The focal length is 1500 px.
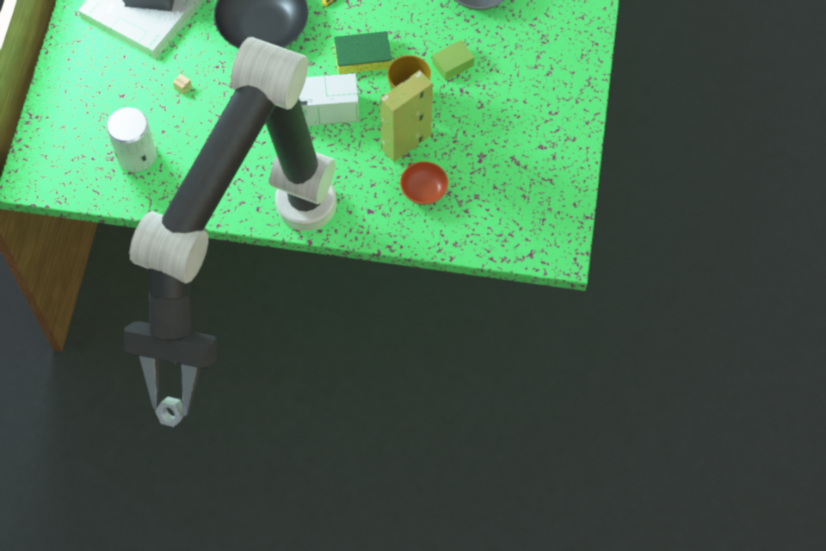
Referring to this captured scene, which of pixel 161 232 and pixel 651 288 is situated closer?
pixel 161 232

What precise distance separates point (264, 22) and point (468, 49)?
397 millimetres

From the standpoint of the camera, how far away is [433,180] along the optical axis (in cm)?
271.7

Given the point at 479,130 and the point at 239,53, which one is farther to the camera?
the point at 479,130

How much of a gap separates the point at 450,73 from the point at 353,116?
20.6cm

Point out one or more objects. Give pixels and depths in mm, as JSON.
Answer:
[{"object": "nut", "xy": [166, 416], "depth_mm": 2350}, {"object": "sponge", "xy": [362, 52], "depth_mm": 2806}]

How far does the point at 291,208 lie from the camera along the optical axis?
8.709 feet

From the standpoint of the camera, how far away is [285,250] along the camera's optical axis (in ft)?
11.197

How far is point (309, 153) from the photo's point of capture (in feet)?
8.088

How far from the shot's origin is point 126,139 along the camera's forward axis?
2.628 metres

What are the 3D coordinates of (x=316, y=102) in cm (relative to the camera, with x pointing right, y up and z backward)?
(-17.5, 31.2, -270.9)

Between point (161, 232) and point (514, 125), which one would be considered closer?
point (161, 232)

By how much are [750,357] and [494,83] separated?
37.07 inches

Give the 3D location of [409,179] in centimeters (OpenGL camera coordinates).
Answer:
(-0.7, 17.4, -271.1)

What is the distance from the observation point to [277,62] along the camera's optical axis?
2.171m

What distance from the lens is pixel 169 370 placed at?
328.1 cm

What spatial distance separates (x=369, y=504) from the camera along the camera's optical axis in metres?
3.152

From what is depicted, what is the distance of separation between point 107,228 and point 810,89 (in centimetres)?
170.4
